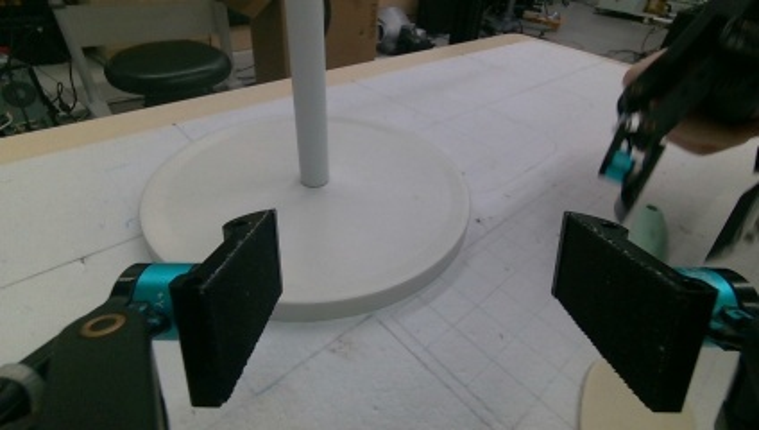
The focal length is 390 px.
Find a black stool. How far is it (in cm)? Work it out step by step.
Location: (169, 70)
Edges: (110, 82), (228, 58)
Apparent size = sqrt((228 - 110)^2 + (82 - 58)^2) = 120 px
True size ≈ 30.4 cm
Distance from the camera = focal length * true size / apparent size = 390 * 30.4 / 120 = 98.8 cm
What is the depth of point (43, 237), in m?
0.213
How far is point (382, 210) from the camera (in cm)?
23.9
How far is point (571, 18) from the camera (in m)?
4.263
